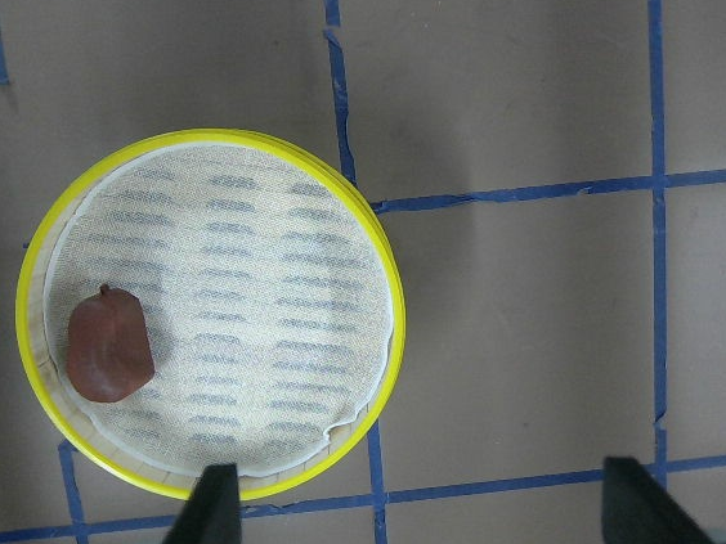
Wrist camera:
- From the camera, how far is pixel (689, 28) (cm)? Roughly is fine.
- Around 43 centimetres.
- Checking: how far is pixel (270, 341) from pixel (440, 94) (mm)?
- Around 218 millimetres, point to point.
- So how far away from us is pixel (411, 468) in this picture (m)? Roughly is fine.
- Pixel (411, 468) sits about 0.49 metres away.
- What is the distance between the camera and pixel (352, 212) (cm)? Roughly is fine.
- About 33 centimetres.
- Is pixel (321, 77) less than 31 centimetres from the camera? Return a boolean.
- false
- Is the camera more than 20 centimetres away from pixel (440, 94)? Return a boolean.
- true
